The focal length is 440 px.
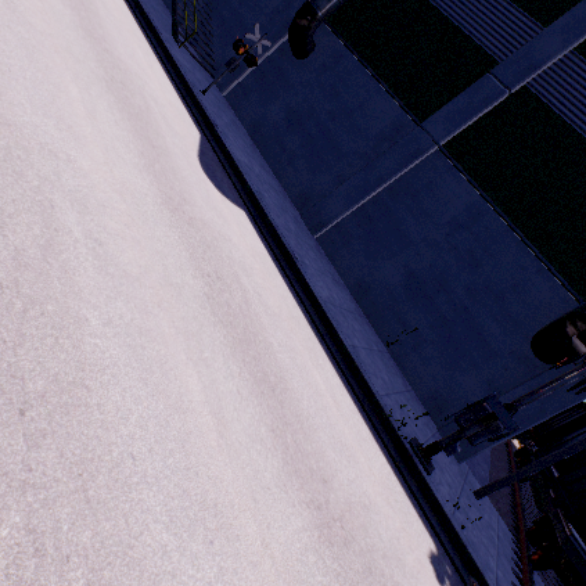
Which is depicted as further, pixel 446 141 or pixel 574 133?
pixel 446 141

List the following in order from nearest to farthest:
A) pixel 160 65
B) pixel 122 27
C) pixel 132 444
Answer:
pixel 132 444 → pixel 122 27 → pixel 160 65

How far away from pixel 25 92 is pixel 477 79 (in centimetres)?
1357

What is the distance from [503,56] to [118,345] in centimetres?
1511

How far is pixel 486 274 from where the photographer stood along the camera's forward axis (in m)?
13.2

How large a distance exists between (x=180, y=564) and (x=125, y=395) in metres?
1.32

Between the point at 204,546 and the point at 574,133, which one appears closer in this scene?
the point at 204,546

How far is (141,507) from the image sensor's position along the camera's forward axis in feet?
10.7

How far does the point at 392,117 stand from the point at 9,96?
42.2 ft

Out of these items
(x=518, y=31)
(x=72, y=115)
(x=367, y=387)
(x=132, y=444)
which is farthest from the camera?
(x=518, y=31)

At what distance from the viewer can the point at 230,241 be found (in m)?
8.49

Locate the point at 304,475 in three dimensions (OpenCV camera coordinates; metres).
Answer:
(0.11, 2.20, 5.61)

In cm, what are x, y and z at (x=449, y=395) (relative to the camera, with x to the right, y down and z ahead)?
(438, 284, 1320)

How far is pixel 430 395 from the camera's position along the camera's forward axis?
13.4 metres

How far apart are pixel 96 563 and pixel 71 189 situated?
375 centimetres

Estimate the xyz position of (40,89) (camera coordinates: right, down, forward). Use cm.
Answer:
(-341, -276, 556)

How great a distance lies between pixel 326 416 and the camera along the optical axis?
24.2ft

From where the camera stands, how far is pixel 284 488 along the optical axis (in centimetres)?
507

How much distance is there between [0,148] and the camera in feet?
13.6

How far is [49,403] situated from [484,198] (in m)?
13.3

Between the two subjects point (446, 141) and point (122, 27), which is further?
point (446, 141)

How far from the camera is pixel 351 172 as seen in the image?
15.4 m

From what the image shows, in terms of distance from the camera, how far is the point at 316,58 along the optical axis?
54.8 feet
